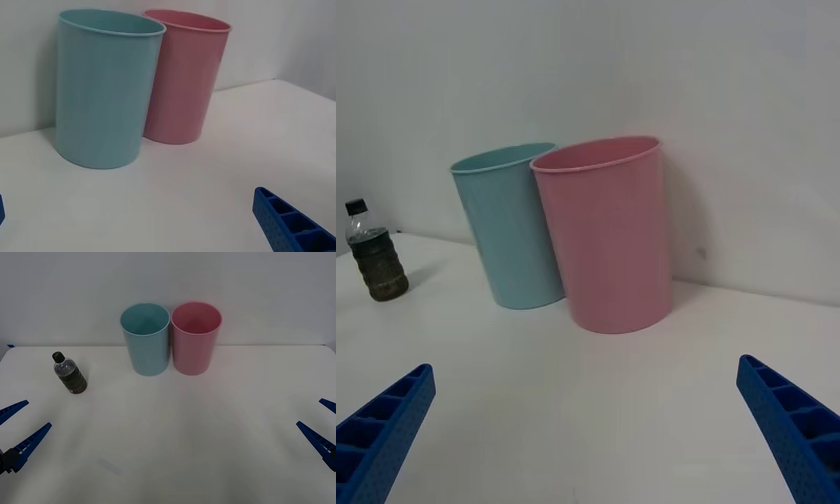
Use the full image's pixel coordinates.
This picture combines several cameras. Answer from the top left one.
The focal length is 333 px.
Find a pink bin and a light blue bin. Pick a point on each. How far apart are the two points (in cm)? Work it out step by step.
Pink bin: pixel (184, 76), depth ~ 56.6 cm
Light blue bin: pixel (105, 85), depth ~ 46.3 cm
Difference in the image plane ~ 12.8 cm
Depth difference = 56.6 - 46.3 = 10.3 cm
Distance = sqrt(difference in the image plane**2 + depth difference**2) = sqrt(12.8**2 + 10.3**2) = 16.4 cm
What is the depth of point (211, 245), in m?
0.40
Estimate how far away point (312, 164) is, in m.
0.60
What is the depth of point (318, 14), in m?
1.05
